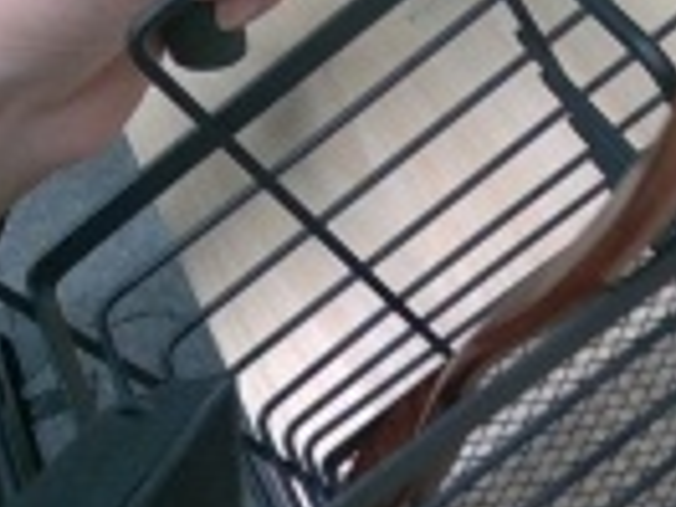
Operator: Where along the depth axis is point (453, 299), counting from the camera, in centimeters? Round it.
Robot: 30
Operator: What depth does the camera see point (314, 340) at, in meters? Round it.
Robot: 0.34
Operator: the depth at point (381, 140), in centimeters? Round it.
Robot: 36
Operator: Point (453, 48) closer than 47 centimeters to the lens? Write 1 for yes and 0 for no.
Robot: 1
